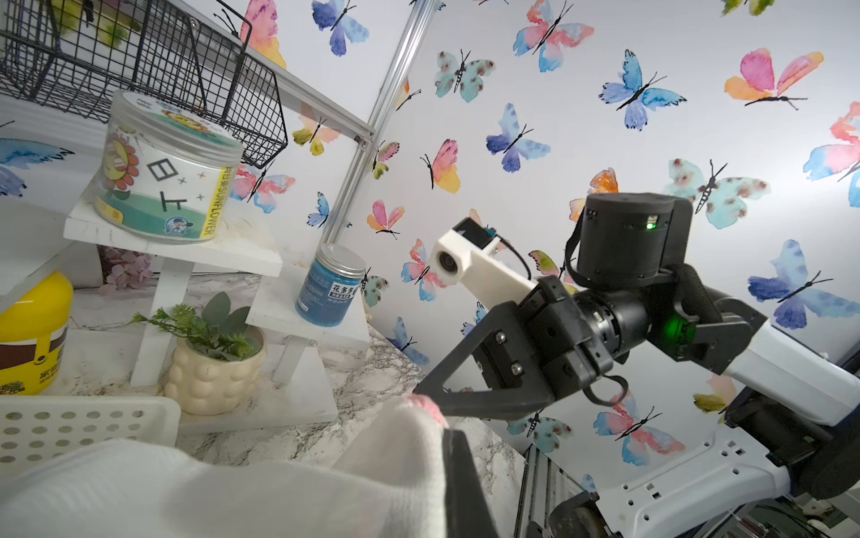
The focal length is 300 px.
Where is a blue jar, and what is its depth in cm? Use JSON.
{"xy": [333, 281], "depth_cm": 36.4}
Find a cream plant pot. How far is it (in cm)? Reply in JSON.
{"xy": [207, 385], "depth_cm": 34.8}
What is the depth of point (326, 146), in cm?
70.8
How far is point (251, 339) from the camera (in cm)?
36.9
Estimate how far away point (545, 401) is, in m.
0.167
